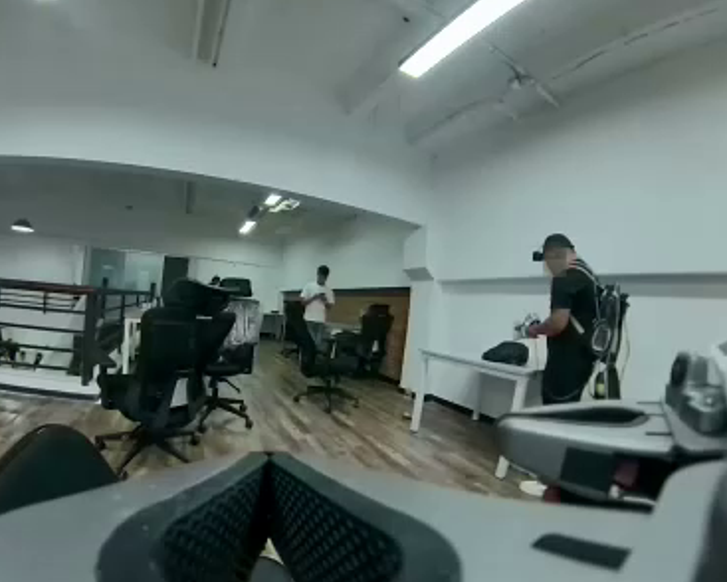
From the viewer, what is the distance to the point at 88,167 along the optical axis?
74.95 inches

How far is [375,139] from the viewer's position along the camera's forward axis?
347.3 cm

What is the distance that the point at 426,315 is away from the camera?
3813mm

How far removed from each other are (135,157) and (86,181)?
7.946 ft

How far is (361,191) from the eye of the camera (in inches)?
131.46

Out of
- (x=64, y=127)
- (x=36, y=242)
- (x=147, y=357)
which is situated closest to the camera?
(x=147, y=357)

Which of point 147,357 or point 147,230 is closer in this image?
point 147,357

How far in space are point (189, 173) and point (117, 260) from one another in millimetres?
2753

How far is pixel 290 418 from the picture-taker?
2.483 meters

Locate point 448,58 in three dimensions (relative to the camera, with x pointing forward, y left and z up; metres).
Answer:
(2.501, -0.917, 2.116)

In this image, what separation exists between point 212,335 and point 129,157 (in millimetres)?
2100

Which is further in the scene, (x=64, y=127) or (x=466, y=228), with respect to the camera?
(x=466, y=228)

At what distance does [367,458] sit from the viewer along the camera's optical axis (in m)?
1.997

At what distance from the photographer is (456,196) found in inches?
142.64

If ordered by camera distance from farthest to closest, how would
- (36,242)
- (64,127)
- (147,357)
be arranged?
(36,242)
(64,127)
(147,357)

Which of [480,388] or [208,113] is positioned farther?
[480,388]

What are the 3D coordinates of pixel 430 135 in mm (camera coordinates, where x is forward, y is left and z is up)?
(3494, -869, 1822)

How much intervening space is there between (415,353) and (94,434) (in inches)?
137.26

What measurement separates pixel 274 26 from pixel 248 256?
3553 mm

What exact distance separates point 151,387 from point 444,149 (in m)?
4.070

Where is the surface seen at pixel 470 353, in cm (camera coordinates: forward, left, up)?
(336.7, -119.0, -66.7)

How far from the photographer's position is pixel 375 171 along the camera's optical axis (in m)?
3.451

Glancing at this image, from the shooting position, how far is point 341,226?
18.574 ft
